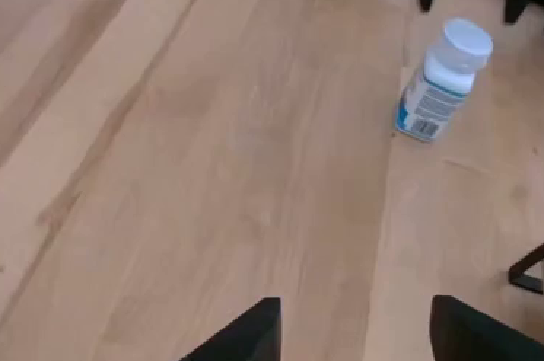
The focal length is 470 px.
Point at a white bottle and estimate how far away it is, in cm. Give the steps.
Position in the image: (439, 88)
Endpoints: (411, 134), (475, 25)
Span in the image = sqrt((475 - 411)^2 + (134 - 25)^2) = 126 px
Physical span: about 8.8 cm
Distance = focal length * physical span / span in the image = 470 * 8.8 / 126 = 32.8 cm
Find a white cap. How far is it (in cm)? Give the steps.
Position in the image: (464, 44)
Endpoints: (443, 37), (488, 59)
Span in the image = sqrt((488 - 443)^2 + (59 - 37)^2) = 50 px
Physical span: about 3.4 cm
Distance = focal length * physical span / span in the image = 470 * 3.4 / 50 = 32.0 cm
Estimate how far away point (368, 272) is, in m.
0.306
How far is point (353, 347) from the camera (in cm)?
27.7
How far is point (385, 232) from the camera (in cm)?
32.7
